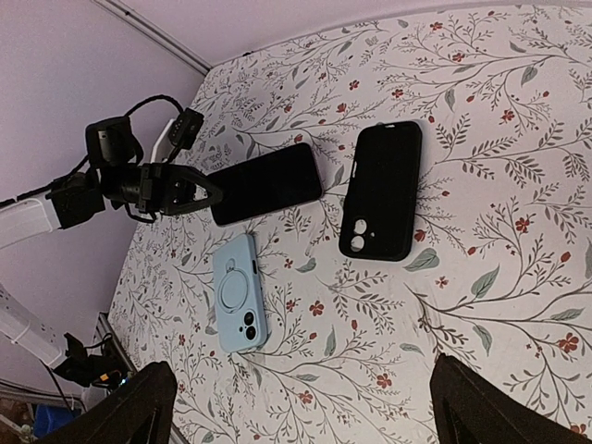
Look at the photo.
How far should the end effector advance along its axis to be level with the light blue phone case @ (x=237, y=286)? No need to be exact. Reply in plain English.
10 in along the approach axis.

lateral delta fingertips to the light blue phone case
No need to be exact. Reply in plain English.
3 in left or so.

